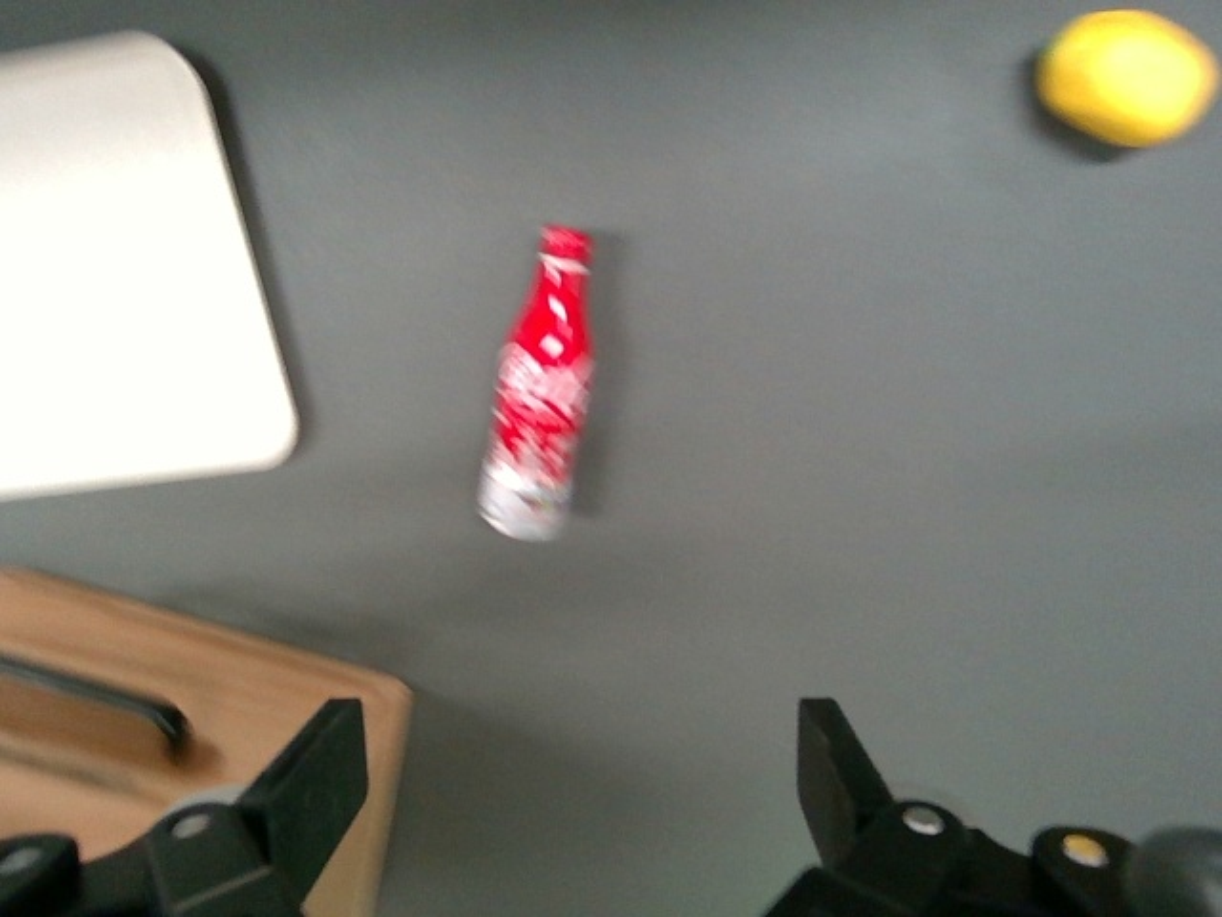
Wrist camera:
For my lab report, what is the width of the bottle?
~5 cm

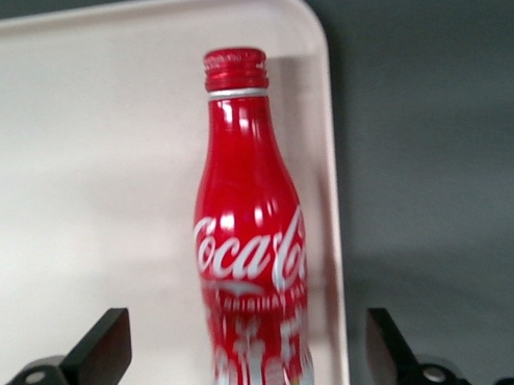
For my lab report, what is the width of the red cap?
~2 cm

